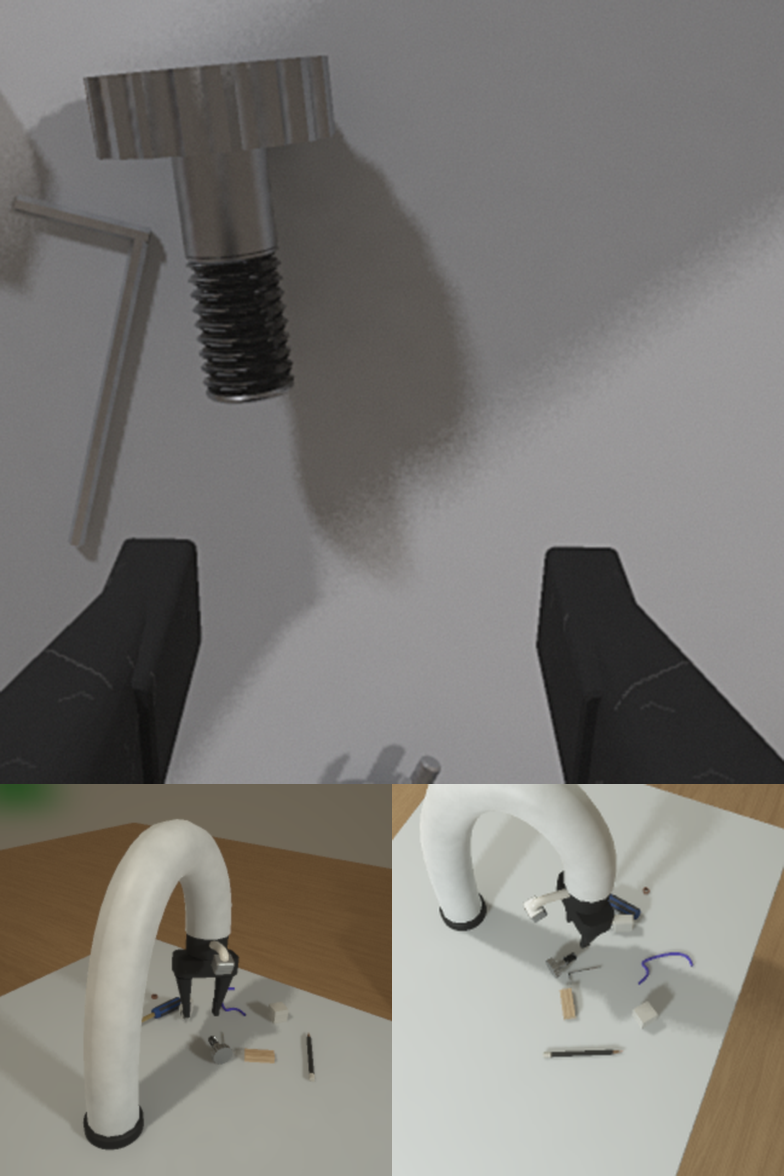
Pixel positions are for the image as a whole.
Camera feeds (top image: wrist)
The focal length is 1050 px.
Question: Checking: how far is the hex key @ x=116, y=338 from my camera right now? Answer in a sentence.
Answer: Looking through the camera, the hex key @ x=116, y=338 is about 195 millimetres away.

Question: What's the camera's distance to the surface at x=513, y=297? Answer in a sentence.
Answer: From where the picture was taken, the surface at x=513, y=297 is about 202 millimetres away.

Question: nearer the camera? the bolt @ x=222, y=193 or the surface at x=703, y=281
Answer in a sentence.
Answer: The nearer to the camera, of the bolt @ x=222, y=193 and the surface at x=703, y=281, is the bolt @ x=222, y=193.

